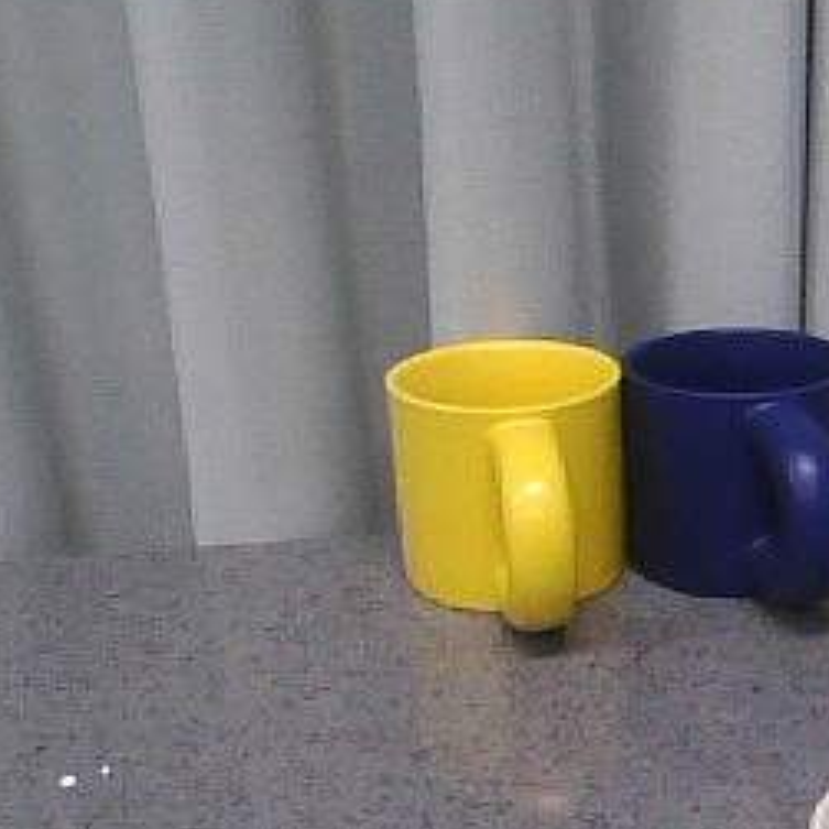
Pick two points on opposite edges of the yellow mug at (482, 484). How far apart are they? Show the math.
True size ≈ 8.3 cm
Edges: (397, 487), (618, 481)
Size in pixels = √((618 − 397)² + (487 − 481)²) = 221 px
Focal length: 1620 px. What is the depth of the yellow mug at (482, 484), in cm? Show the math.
Depth = focal length × true size / size in pixels = 1620 × 8.3 / 221 = 60.8 cm
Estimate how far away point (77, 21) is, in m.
0.616
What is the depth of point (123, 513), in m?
0.700
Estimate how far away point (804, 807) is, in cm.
47.9
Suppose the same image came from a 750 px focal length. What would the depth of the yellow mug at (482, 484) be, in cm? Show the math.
Depth = focal length × true size / size in pixels = 750 × 8.3 / 221 = 28.2 cm
